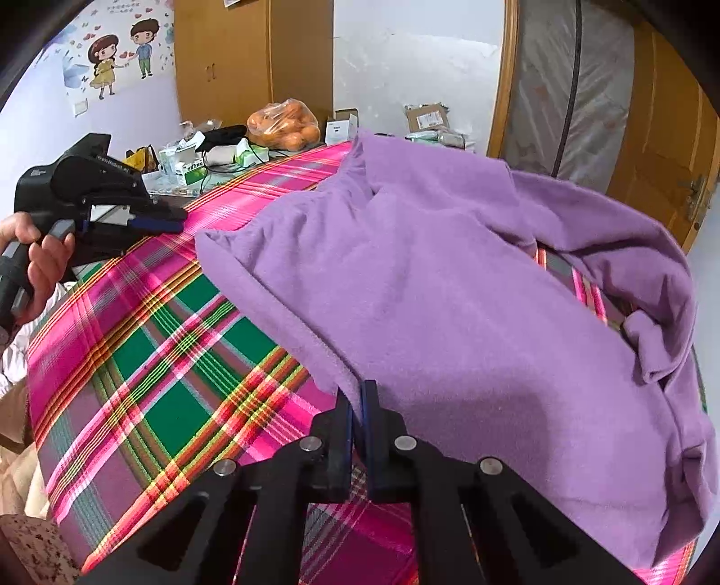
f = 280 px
Q1. Estimate depth: point x=165, y=175. (Unit: centimetres)
A1. 83.0

Q2. Depth-wise, point x=308, y=288 or point x=261, y=107: which comes first?
A2. point x=308, y=288

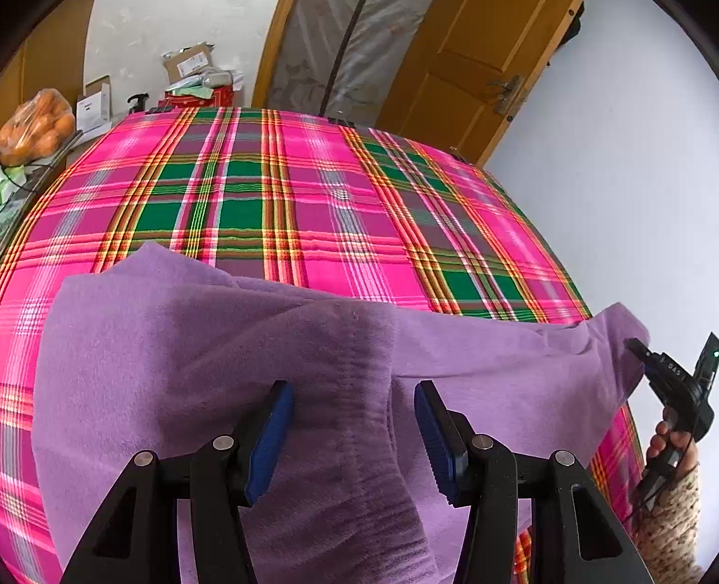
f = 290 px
Q3. Estimate depth: point x=251, y=310. (Unit: centimetres)
A3. 13.5

Q4. Depth-wise, point x=483, y=332 or point x=275, y=86: which comes first?
A4. point x=483, y=332

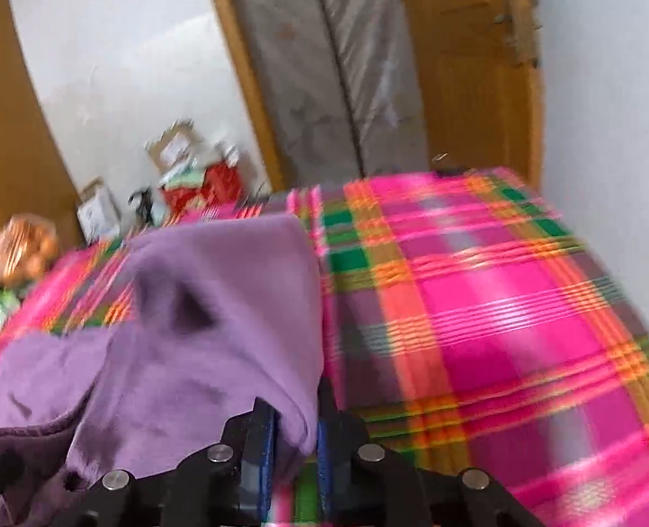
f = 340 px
Q5. Estimate depth: point x=235, y=15. (Unit: centimetres)
A5. 109.5

Q6. Depth-wise, point x=62, y=97 or point x=253, y=504: which comes first?
A6. point x=253, y=504

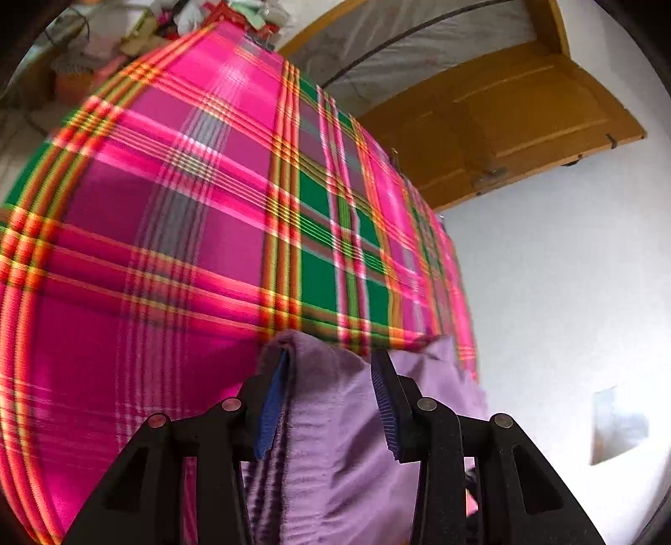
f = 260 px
Q7. Estimate depth: point x=470, y=322. (Unit: centimetres)
A7. 58.8

Q8. Depth-wise, point x=465, y=299 or point x=484, y=333: which comes first?
A8. point x=465, y=299

